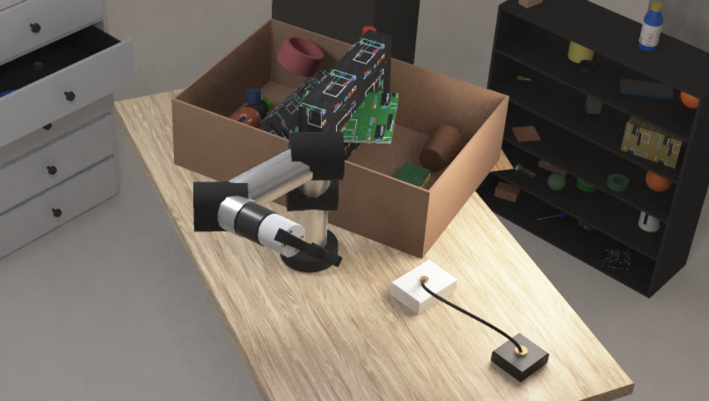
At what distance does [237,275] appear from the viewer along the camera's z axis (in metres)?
2.473

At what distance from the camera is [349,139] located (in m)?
2.619

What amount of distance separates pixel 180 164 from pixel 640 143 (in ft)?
5.015

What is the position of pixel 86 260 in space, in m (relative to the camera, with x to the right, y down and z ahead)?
(-0.823, 0.184, 3.877)

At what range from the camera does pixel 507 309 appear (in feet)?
7.998

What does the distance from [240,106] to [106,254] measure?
116.4 centimetres

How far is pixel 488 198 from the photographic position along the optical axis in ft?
13.832

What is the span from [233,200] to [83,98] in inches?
61.15

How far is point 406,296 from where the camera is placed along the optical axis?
2413 mm

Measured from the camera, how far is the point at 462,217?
2654mm

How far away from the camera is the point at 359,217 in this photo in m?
2.562

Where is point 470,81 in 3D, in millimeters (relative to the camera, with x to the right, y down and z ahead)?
(440, -453, 4798)

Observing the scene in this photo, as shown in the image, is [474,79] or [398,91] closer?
[398,91]

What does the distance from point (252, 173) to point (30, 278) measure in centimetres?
176.6

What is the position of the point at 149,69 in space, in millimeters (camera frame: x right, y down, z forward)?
(-771, -491, 4740)

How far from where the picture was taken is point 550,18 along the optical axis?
3.716 m

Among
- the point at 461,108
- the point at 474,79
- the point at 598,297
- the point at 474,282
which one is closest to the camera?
the point at 474,282

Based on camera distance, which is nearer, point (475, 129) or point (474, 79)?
point (475, 129)

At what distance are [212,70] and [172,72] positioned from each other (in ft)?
6.662

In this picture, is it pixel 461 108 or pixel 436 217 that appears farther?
pixel 461 108

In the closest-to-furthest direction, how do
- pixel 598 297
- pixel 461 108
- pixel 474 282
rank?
pixel 474 282 → pixel 461 108 → pixel 598 297

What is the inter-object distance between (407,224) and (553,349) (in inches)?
15.12

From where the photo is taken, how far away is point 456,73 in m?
4.835
